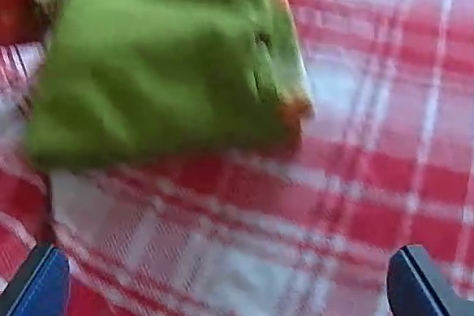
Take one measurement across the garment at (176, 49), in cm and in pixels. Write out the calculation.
Physical size ~ 20.1 cm
Endpoints: (45, 66), (294, 34)
Apparent size = sqrt((294 - 45)**2 + (66 - 34)**2) = 251 px
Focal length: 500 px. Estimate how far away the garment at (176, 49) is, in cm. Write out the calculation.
Distance from the camera = focal length * physical size / apparent size = 500 * 20.1 / 251 = 40.0 cm
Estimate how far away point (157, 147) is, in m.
0.36
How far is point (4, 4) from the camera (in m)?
1.54
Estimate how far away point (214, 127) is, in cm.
35.0
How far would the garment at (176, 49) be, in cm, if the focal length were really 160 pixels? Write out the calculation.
Distance from the camera = focal length * physical size / apparent size = 160 * 20.1 / 251 = 12.8 cm
